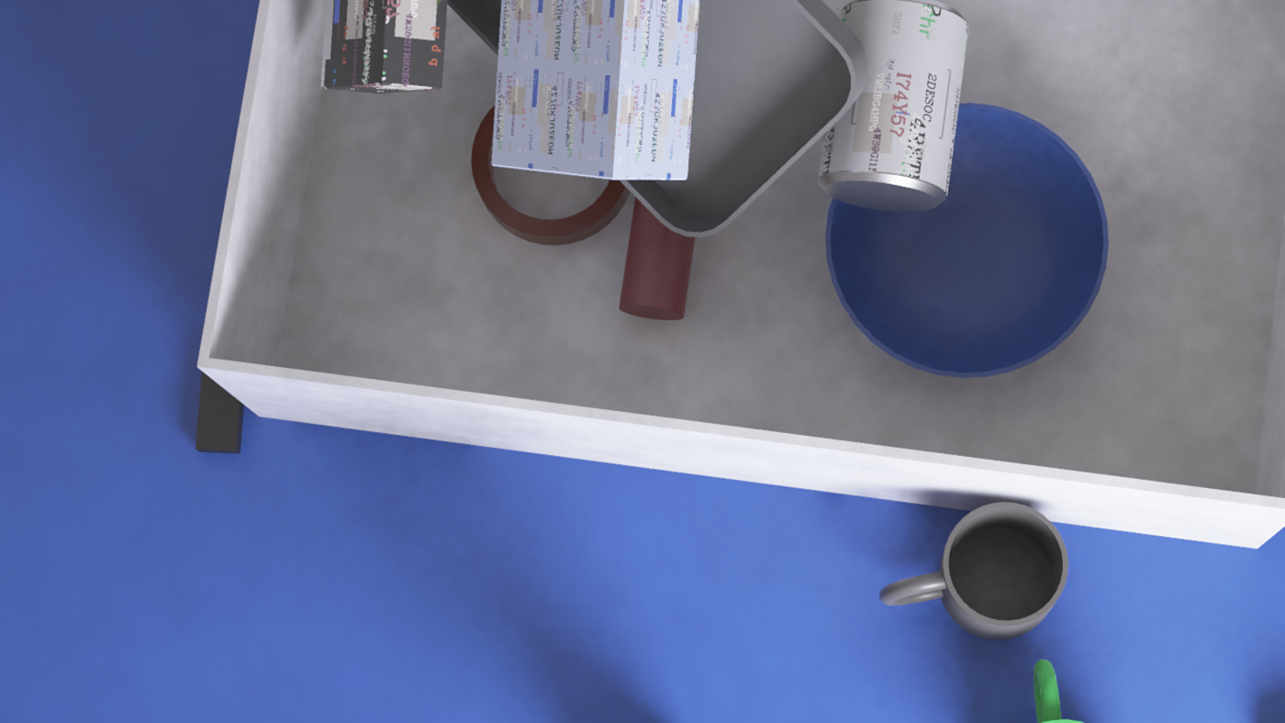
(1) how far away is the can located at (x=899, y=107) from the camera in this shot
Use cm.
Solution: 162
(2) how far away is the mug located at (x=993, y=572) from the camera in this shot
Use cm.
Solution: 170
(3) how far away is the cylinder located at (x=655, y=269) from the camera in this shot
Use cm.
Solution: 171
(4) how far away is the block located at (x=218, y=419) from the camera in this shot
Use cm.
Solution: 174
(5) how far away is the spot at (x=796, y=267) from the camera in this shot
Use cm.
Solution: 174
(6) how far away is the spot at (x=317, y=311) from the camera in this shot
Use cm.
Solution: 176
